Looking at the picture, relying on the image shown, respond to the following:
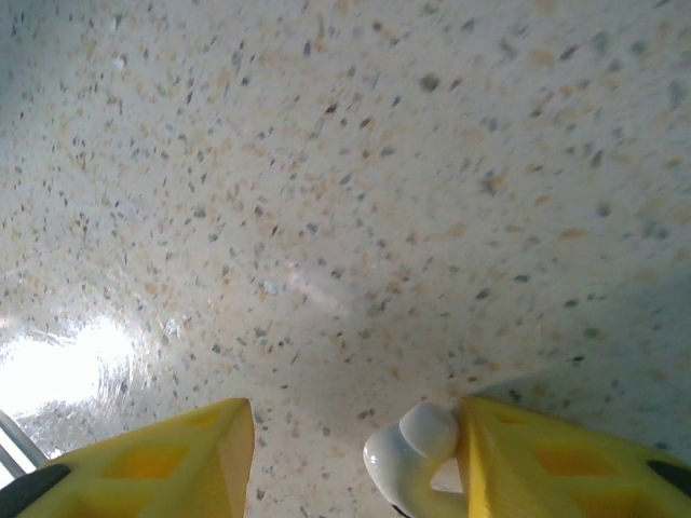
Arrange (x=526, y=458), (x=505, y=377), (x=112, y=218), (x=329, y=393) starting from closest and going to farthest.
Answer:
(x=526, y=458)
(x=505, y=377)
(x=329, y=393)
(x=112, y=218)

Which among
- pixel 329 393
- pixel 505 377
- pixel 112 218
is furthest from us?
pixel 112 218

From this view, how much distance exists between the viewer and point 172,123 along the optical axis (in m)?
0.12

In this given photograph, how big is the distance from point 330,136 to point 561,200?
0.05 metres

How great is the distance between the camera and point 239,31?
10.5cm

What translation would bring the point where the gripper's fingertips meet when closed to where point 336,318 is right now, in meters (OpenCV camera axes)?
(-0.004, -0.021, 0.011)

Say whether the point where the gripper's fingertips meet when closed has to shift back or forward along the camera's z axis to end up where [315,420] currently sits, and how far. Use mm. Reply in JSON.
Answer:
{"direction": "forward", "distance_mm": 19}

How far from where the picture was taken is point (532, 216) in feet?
0.27

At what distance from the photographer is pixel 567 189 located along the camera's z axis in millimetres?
78

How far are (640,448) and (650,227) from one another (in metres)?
0.04

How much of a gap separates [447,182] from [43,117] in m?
0.14

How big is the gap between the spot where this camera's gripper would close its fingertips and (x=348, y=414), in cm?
1.4

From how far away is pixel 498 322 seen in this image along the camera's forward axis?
0.09 metres

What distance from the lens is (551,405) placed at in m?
0.09

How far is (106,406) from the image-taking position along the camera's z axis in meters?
0.15

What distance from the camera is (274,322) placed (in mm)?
113

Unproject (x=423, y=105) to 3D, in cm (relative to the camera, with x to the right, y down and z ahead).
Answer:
(1.6, -3.3, 8.8)

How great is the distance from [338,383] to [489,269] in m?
0.05

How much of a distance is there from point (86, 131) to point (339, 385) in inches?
4.50

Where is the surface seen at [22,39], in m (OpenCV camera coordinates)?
(-0.111, -0.077, 0.144)

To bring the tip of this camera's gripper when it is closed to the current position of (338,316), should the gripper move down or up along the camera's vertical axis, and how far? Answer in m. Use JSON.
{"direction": "up", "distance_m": 0.022}

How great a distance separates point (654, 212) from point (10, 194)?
0.669ft

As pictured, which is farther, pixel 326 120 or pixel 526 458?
pixel 326 120

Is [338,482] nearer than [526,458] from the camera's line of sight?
No

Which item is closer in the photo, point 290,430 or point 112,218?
point 290,430

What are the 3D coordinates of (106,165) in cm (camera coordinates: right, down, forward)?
(-7.7, -3.1, 13.4)

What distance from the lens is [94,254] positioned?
0.14m
